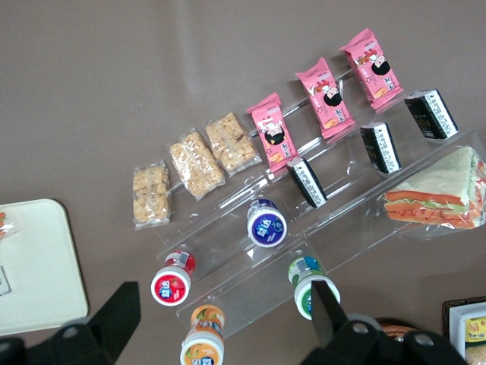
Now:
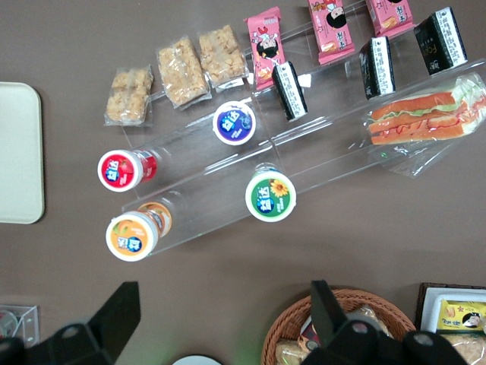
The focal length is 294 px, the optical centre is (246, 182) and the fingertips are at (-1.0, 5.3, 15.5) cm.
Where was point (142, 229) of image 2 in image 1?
[211, 348]
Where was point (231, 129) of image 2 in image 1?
[266, 235]
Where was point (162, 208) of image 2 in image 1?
[214, 310]
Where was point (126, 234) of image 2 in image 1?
[198, 356]
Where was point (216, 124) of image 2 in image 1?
[251, 231]
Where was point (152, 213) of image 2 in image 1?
[211, 324]
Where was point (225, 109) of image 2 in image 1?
[256, 217]
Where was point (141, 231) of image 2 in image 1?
[211, 350]
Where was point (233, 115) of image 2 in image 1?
[265, 223]
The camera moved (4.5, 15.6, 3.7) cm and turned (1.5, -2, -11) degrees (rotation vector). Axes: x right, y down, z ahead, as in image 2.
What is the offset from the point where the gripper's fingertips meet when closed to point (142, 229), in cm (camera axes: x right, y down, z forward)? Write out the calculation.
In image 1: (211, 348)
Lens distortion: small
Corrected for the turn = (211, 348) rotated by (-1.5, 2, 11) degrees = (189, 348)
Shift in y = 348 - 229 = 119 px
Pixels from centre = 348 - 182 = 166 px
Depth = (focal length · move down - pixels from centre · move ahead) / shift = (294 · 15.6 - 166 · 3.7) / 119 = (4586.4 - 614.2) / 119 = 3972.2 / 119 = 33.4 cm
Right of the camera = (x - centre x) · depth / focal length = (142 - 246) · 33.4 / 294 = -11.8 cm
Down from the camera = (y - centre y) · depth / focal length = (229 - 182) · 33.4 / 294 = 5.3 cm
Offset = (right, down, depth) - fingertips = (-11.8, 5.3, 33.4) - (-1.0, 5.3, 15.5) = (-10.8, 0.0, 17.9) cm
Between the fingers? no
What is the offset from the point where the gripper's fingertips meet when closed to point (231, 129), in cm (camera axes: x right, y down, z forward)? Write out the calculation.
In image 1: (266, 235)
Lens distortion: small
Corrected for the turn = (266, 235) rotated by (-1.5, 2, 11) degrees = (265, 247)
Shift in y = 247 - 129 = 118 px
Pixels from centre = 247 - 182 = 65 px
Depth = (focal length · move down - pixels from centre · move ahead) / shift = (294 · 15.6 - 65 · 3.7) / 118 = (4586.4 - 240.5) / 118 = 4345.9 / 118 = 36.8 cm
Right of the camera = (x - centre x) · depth / focal length = (231 - 246) · 36.8 / 294 = -1.9 cm
Down from the camera = (y - centre y) · depth / focal length = (129 - 182) · 36.8 / 294 = -6.6 cm
Offset = (right, down, depth) - fingertips = (-1.9, -6.6, 36.8) - (-1.0, 5.3, 15.5) = (-0.9, -11.9, 21.3) cm
Between the fingers? no
